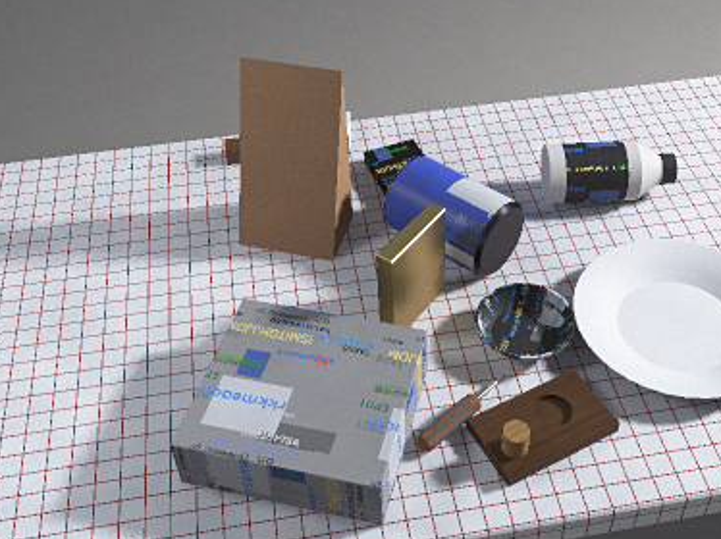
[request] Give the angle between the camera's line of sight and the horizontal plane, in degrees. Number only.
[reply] 46
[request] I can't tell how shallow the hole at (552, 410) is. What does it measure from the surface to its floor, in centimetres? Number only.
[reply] 0.4
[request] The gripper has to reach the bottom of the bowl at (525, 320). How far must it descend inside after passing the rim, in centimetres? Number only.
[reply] 1.7
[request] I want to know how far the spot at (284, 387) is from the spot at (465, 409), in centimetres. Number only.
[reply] 14.1
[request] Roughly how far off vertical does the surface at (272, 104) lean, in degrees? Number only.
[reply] 20
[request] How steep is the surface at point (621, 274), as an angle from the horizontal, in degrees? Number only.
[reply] 25
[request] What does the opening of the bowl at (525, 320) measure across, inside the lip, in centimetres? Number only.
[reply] 7.9
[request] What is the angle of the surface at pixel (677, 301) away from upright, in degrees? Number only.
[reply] 90
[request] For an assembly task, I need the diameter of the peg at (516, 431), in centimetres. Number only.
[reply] 2.0
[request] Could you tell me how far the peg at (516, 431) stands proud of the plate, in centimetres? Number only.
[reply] 2.0
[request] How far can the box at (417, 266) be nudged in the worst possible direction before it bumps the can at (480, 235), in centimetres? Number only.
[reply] 1.3
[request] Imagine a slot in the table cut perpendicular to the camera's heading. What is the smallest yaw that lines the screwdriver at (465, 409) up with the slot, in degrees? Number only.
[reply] 42
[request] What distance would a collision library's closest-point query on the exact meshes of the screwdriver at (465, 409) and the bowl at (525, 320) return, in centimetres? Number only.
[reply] 1.4
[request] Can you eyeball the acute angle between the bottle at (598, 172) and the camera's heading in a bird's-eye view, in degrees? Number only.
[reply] 88
